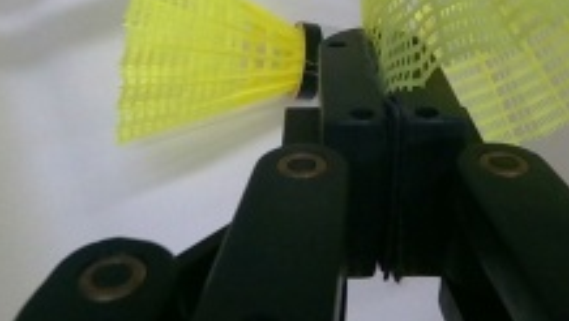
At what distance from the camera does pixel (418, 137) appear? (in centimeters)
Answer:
Around 8.5 cm.
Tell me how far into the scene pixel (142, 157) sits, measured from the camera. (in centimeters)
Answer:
I'd estimate 20.9 cm.
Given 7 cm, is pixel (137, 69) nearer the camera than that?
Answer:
no
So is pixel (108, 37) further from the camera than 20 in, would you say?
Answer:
no
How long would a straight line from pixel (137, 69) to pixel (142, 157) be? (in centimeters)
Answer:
Approximately 6.1 cm.
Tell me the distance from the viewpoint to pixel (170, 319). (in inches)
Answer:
That's 2.5 in.
